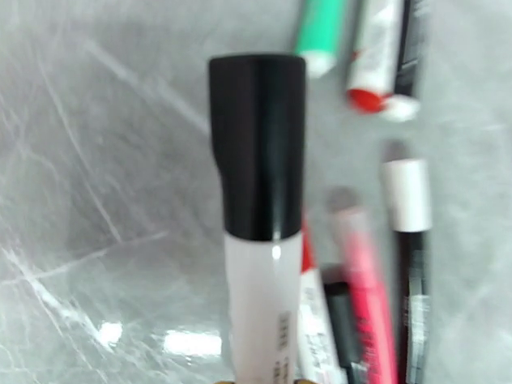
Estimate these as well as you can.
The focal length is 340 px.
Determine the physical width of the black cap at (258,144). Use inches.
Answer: 0.6 in
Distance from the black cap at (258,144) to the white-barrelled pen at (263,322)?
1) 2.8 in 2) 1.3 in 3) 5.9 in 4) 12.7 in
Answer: 2)
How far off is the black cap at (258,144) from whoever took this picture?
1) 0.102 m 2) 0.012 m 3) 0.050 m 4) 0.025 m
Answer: 3)
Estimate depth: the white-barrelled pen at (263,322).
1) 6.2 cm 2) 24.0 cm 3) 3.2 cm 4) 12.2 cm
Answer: 1)
